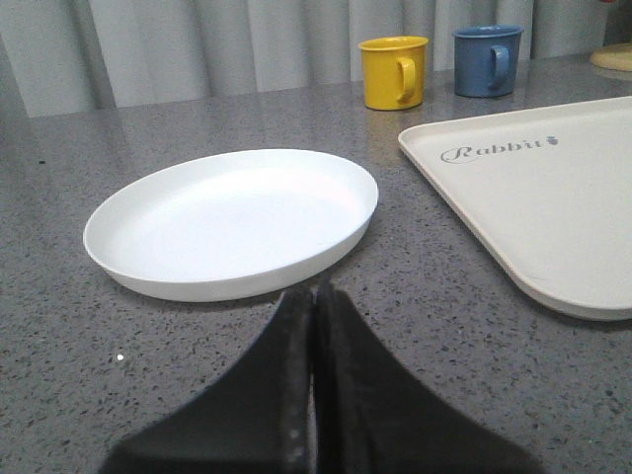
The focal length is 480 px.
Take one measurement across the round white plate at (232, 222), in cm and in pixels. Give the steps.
True size ≈ 16.9 cm
Edge pixels: (86, 250), (377, 202)
Size in the image = sqrt((377 - 86)^2 + (250 - 202)^2) = 295 px
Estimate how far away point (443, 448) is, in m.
0.061
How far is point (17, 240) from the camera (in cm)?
34.4
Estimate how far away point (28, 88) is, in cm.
66.5
